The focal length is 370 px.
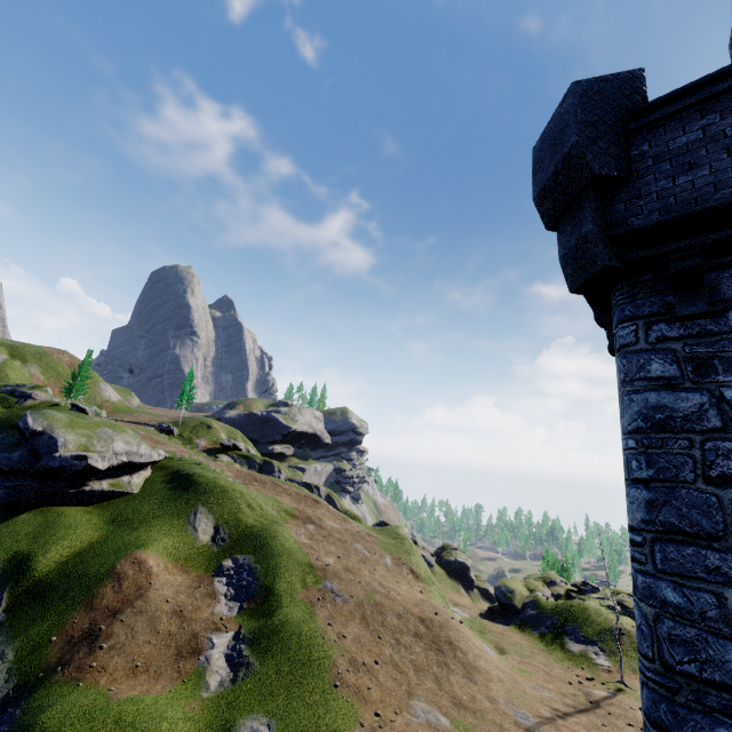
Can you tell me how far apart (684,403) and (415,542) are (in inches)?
2185

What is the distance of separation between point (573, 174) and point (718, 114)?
1704 mm

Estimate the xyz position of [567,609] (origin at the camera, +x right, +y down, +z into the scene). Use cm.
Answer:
(1772, 2133, 3212)

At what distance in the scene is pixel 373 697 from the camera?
58.2 ft

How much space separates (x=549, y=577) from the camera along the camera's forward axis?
4444 cm

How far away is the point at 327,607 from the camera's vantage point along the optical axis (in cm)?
2361

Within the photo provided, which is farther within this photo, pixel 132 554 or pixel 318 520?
pixel 318 520

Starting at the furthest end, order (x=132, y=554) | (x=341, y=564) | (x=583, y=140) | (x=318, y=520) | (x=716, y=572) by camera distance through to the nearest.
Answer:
(x=318, y=520)
(x=341, y=564)
(x=132, y=554)
(x=583, y=140)
(x=716, y=572)

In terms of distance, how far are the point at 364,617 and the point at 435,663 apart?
16.3ft

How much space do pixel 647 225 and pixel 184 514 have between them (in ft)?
117

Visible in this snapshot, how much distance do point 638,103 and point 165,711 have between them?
82.8 feet

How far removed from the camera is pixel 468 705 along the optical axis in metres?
18.3

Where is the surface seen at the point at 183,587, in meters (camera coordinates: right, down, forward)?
(-12.24, 14.84, 24.55)

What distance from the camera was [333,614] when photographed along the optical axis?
75.7 ft

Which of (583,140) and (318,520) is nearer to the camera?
(583,140)

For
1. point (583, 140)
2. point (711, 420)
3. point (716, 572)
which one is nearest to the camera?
point (716, 572)

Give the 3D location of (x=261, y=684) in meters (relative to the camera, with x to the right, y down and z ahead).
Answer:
(-5.10, 15.53, 17.84)

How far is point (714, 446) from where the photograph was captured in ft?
14.3

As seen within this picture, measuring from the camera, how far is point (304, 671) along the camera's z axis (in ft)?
60.8

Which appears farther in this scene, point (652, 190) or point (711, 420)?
point (652, 190)

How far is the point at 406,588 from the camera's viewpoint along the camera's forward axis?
28969mm

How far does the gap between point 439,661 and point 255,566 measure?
45.8 ft

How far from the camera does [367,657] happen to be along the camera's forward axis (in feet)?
66.2
